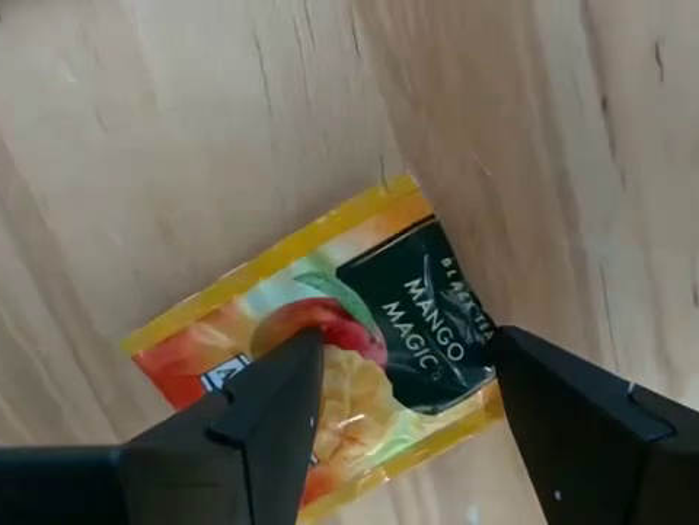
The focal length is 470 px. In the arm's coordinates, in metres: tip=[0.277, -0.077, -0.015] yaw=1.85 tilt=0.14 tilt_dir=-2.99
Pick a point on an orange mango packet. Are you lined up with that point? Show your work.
Orange mango packet: at (393, 343)
Going straight down, the gripper lands at: (420, 344)
Gap right in the picture ≈ -0.006 m
Gap up in the picture ≈ 0.003 m
Picture right, in the arm's axes = (cos(yaw), sin(yaw)) = (cos(1.85), sin(1.85)) = (-0.276, 0.961)
Picture up, in the arm's axes = (-sin(yaw), cos(yaw)) = (-0.961, -0.276)
Move = gap right × picture right + gap up × picture up = -0.006 × (-0.276, 0.961) + 0.003 × (-0.961, -0.276) = (-0.001, -0.007) m
Target = tip + move = (0.277, -0.077) + (-0.001, -0.007) = (0.276, -0.084) m
Length of the move = √((-0.001)² + (-0.007)²) = 0.007 m
Lined up (within 0.02 m)? 0.007 < 0.02, so yes
